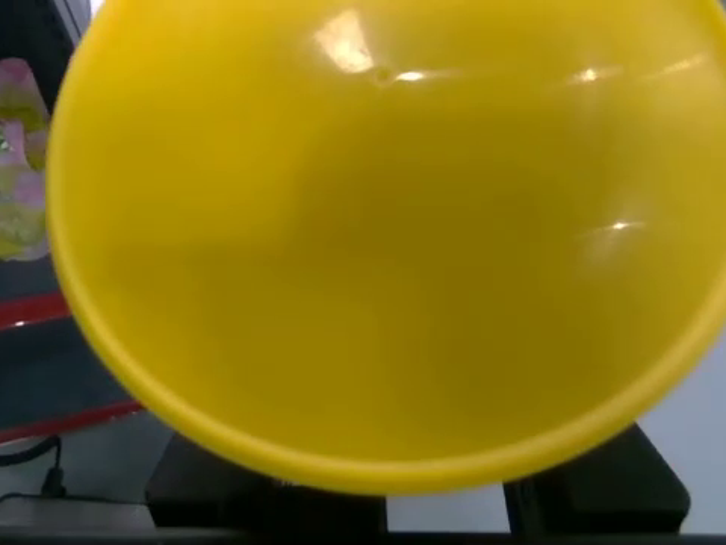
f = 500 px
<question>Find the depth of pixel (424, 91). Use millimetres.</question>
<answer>~101mm</answer>
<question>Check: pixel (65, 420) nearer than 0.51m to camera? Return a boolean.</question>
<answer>false</answer>
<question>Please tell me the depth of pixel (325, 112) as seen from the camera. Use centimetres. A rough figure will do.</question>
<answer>~10cm</answer>
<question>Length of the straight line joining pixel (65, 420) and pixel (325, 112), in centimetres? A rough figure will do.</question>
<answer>~111cm</answer>
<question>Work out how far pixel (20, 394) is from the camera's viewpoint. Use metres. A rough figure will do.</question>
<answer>~0.96m</answer>
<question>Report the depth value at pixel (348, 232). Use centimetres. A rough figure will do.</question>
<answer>~10cm</answer>
